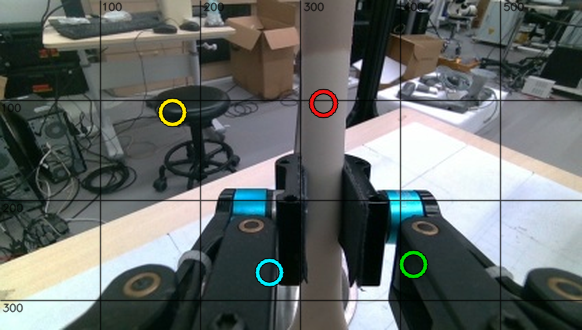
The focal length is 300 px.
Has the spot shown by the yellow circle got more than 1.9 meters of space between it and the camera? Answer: No
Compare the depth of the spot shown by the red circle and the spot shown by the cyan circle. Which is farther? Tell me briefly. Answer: The spot shown by the red circle, it's more distant.
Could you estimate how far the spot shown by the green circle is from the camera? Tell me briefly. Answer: 0.06 meters, roughly.
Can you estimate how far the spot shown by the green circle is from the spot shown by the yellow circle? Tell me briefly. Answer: Close to 1.24 meters.
